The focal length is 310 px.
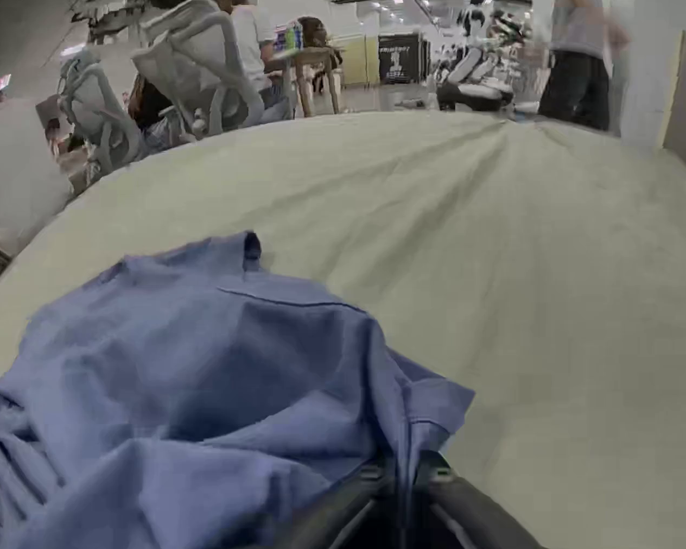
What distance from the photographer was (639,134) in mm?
1595

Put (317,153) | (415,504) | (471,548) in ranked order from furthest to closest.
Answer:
1. (317,153)
2. (415,504)
3. (471,548)

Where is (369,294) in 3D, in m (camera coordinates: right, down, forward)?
(0.016, 0.011, 0.181)

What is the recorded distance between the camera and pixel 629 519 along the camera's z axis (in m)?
0.053

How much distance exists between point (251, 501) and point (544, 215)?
0.919 feet

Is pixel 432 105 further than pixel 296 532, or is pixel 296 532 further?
pixel 432 105

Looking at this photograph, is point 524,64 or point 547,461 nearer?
point 547,461

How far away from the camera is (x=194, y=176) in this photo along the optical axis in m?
0.505

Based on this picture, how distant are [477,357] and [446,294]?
47 millimetres

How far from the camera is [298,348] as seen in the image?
0.400 feet

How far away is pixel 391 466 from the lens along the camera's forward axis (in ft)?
0.281

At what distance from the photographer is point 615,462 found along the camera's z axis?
0.073 meters

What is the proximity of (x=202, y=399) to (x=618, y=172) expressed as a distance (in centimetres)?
52.1

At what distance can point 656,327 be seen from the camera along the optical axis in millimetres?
114

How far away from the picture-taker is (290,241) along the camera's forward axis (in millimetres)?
246

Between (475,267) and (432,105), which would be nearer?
(475,267)

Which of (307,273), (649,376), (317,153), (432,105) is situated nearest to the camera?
(649,376)

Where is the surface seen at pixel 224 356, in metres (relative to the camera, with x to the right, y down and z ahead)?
(-0.048, 0.030, 0.115)

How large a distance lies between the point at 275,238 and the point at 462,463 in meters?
0.214

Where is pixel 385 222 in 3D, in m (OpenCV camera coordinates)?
(0.033, -0.042, 0.245)

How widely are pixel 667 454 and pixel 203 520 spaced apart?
0.188 meters

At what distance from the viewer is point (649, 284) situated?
141mm

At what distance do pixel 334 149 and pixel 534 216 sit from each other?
0.313m
